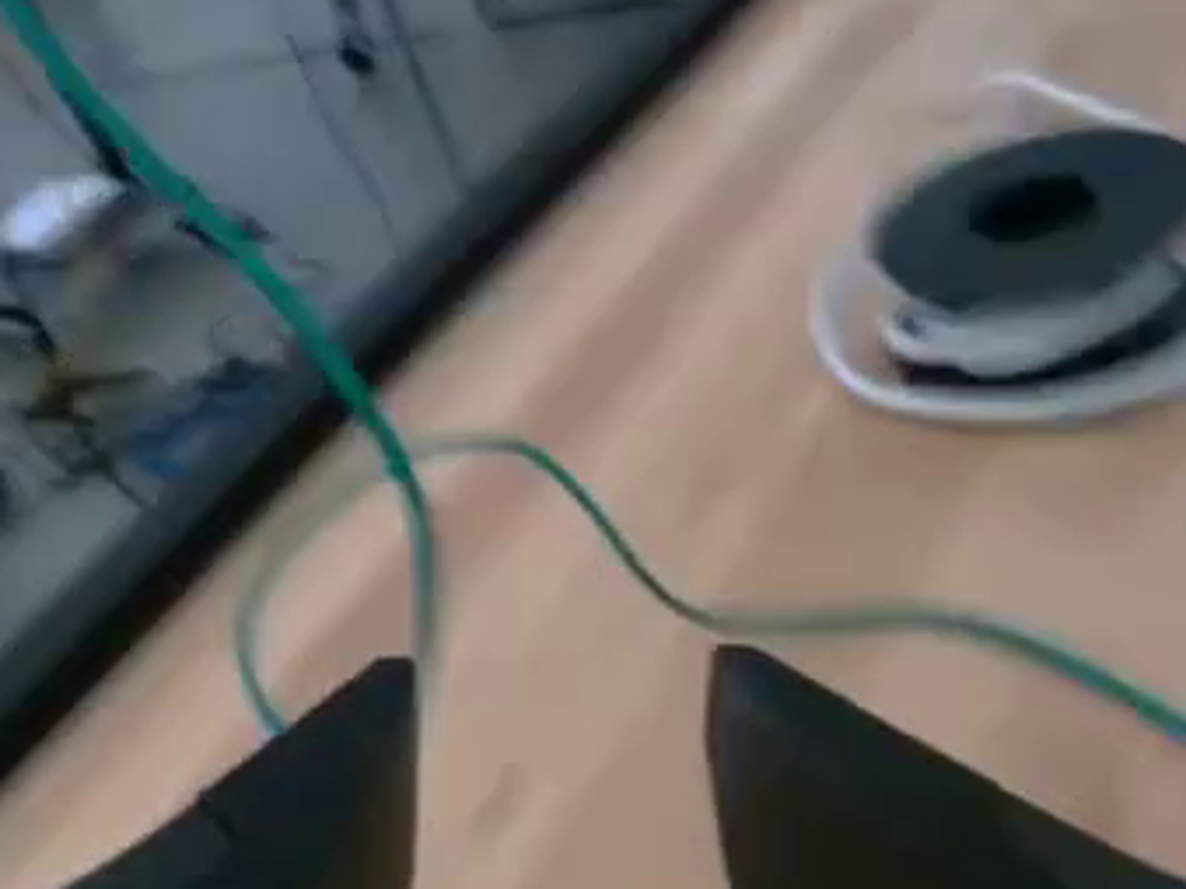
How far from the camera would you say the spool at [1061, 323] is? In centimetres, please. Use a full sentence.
Along the camera's viewing axis, the spool at [1061, 323] is 22.6 cm out.
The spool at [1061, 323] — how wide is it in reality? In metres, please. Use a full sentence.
For the spool at [1061, 323], the width is 0.075 m.
